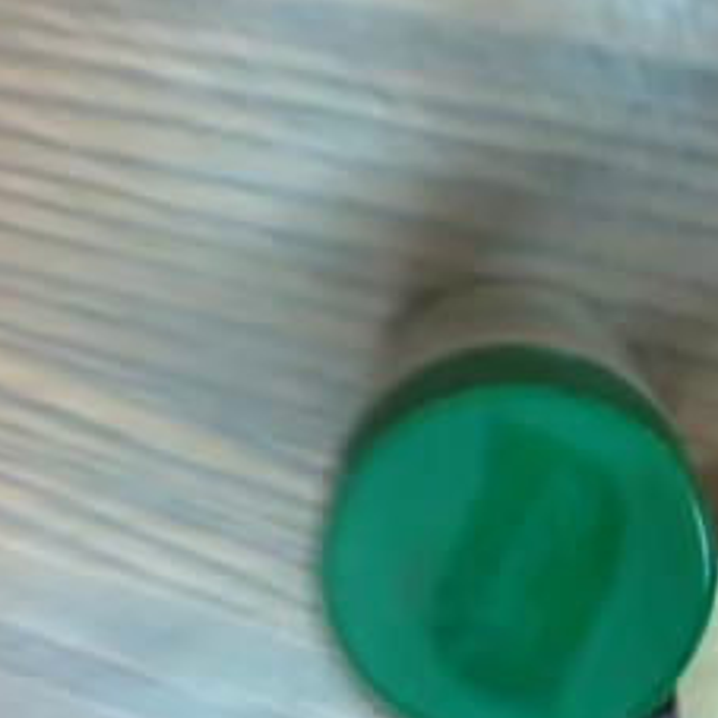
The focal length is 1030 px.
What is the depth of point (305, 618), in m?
0.258
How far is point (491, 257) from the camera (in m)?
0.235
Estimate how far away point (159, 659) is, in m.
0.262
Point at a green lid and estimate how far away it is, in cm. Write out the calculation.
Pixel: (513, 561)
Endpoints: (326, 517), (716, 582)
Apparent size = sqrt((716 - 326)^2 + (582 - 517)^2) = 395 px
Real size: about 6.3 cm
Depth = focal length * real size / apparent size = 1030 * 6.3 / 395 = 16.4 cm
